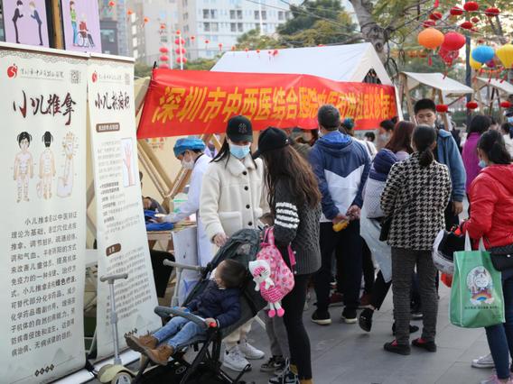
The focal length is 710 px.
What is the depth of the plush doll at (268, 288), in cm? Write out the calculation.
Endpoints: (255, 260), (280, 317)
Physical size ~ 38.2 cm
Size in the image = sqrt((280 - 255)**2 + (317 - 260)**2) = 62 px
Depth = focal length * physical size / size in the image = 710 * 38.2 / 62 = 437.5 cm
